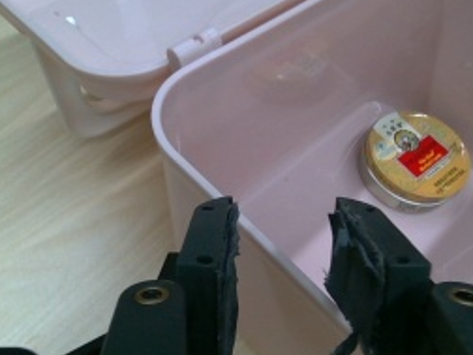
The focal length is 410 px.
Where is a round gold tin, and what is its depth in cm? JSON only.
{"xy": [413, 154], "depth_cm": 26.7}
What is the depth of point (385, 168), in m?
0.260
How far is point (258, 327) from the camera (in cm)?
18.2
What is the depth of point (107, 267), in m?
0.236
